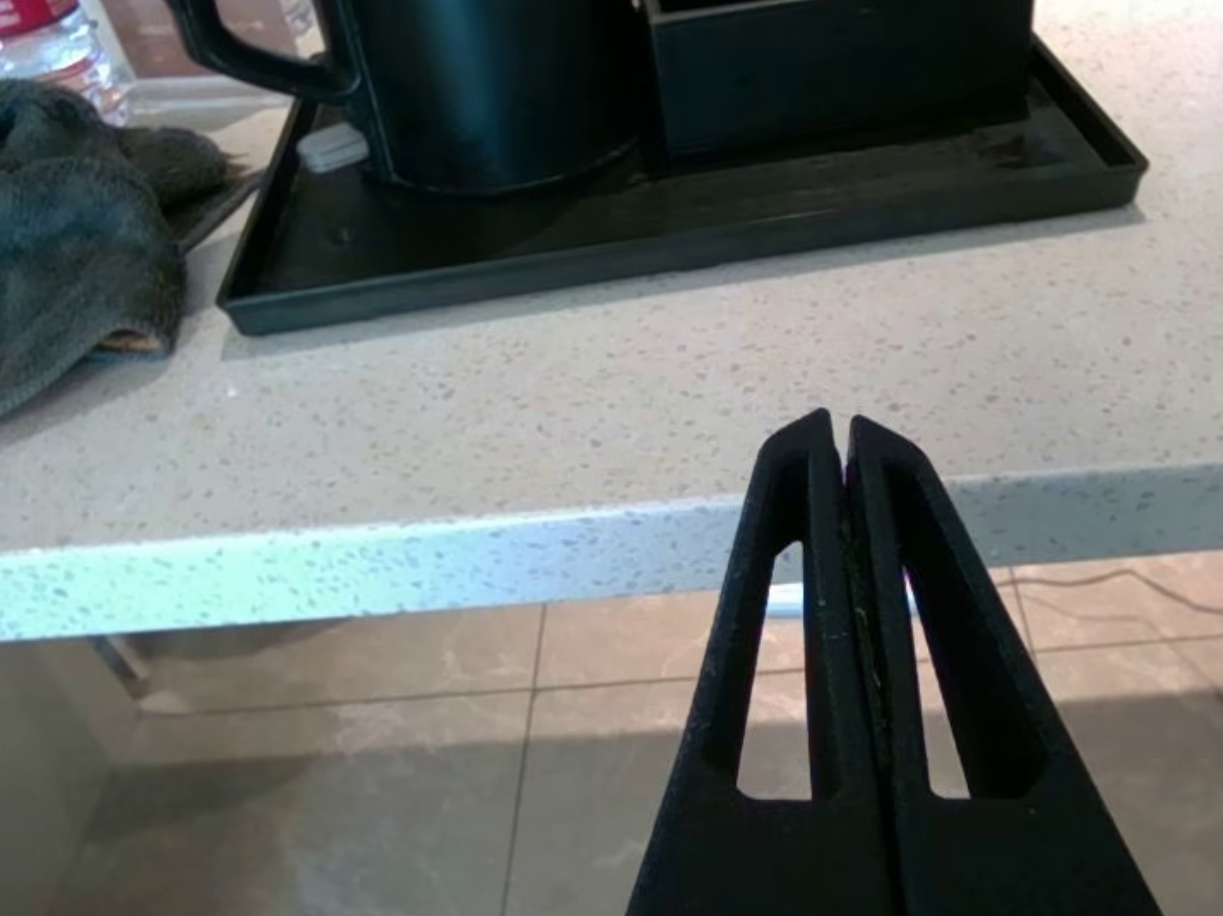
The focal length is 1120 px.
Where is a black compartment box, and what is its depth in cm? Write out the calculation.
Position in the image: (800, 55)
Opposite edges: (646, 19), (1030, 19)
Apparent span = 1030 − 646 = 384 px
True span ≈ 16.4 cm
Distance from the camera = focal length × true span ÷ apparent span = 1120 × 16.4 ÷ 384 = 47.8 cm
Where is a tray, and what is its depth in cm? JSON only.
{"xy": [358, 252], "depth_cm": 45.8}
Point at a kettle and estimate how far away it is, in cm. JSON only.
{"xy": [480, 67], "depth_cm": 44.4}
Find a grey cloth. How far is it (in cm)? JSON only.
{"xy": [9, 264], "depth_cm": 44.7}
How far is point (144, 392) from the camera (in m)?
0.405
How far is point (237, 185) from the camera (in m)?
0.505
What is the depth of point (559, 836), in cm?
123.3
